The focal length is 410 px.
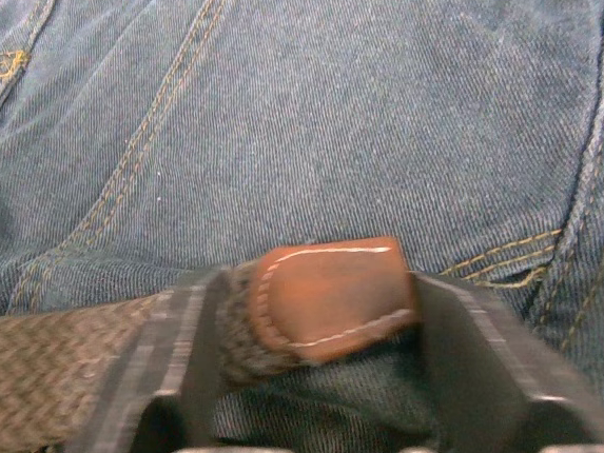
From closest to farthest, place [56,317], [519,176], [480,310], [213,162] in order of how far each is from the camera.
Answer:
[480,310] < [56,317] < [519,176] < [213,162]

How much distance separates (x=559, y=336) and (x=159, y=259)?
10.8 centimetres

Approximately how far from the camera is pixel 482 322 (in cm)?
6.4

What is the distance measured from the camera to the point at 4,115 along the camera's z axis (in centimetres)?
17.5

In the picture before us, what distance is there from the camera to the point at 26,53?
183 millimetres

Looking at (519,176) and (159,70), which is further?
(159,70)

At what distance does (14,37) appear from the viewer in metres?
0.191

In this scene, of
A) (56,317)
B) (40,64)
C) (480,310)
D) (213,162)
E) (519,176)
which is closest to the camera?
(480,310)

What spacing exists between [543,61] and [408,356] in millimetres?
92

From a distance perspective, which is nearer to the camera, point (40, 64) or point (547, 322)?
point (547, 322)

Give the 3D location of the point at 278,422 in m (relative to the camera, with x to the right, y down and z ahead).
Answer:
(-0.005, 0.042, 0.087)

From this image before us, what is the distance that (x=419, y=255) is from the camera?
4.21 inches

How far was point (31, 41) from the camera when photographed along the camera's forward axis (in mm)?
186

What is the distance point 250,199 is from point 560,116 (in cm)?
8.9

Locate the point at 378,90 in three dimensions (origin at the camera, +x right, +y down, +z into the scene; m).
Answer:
(0.024, -0.043, 0.131)

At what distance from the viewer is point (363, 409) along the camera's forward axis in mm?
95

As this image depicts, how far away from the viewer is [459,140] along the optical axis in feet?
0.384

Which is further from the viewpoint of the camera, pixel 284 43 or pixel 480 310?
pixel 284 43

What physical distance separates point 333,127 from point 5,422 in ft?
0.358

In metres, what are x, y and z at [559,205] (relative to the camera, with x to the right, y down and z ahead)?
(0.063, -0.005, 0.102)

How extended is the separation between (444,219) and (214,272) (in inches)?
2.40

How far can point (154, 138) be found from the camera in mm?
147

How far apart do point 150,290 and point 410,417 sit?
0.077m
